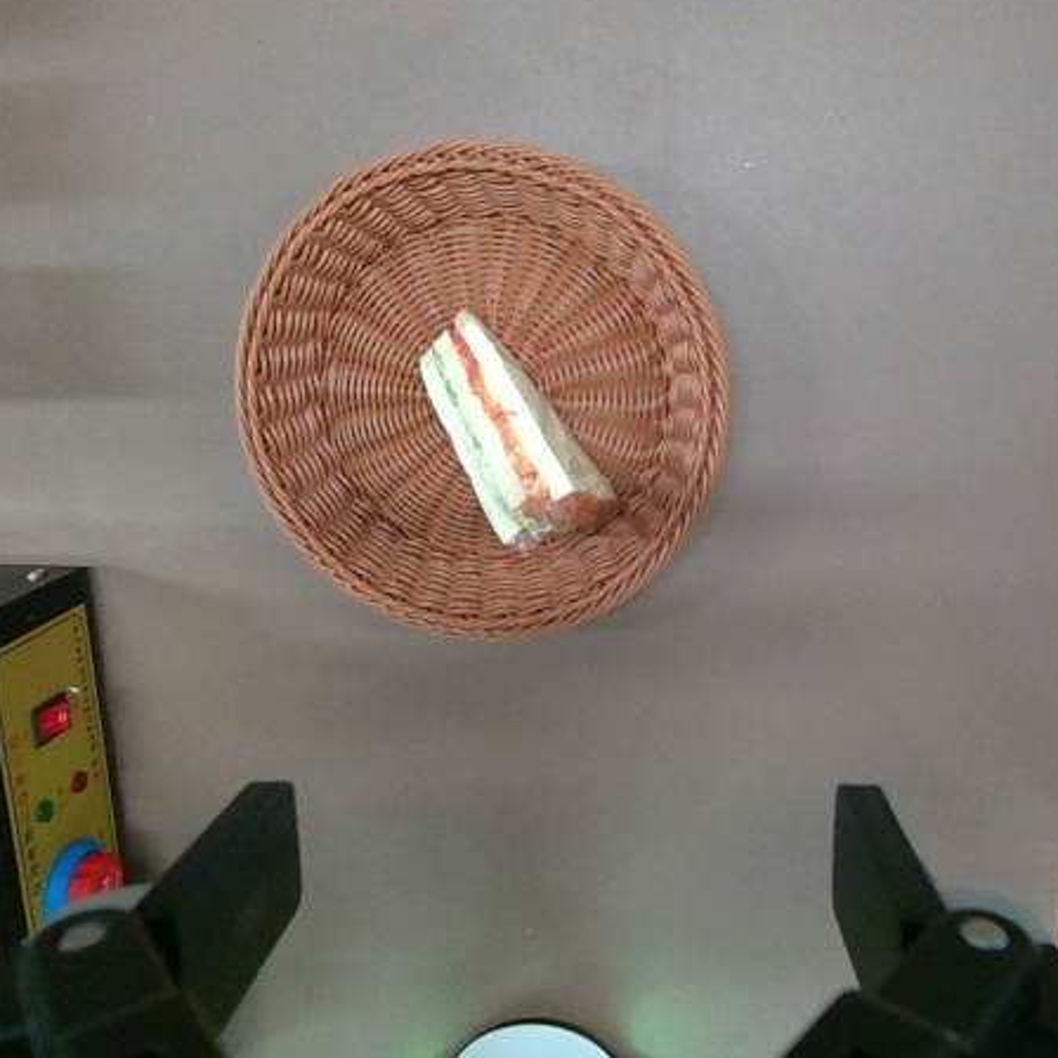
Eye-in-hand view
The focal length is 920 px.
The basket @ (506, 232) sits 556 millimeters from the camera.
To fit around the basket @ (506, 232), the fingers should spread 290 millimeters.
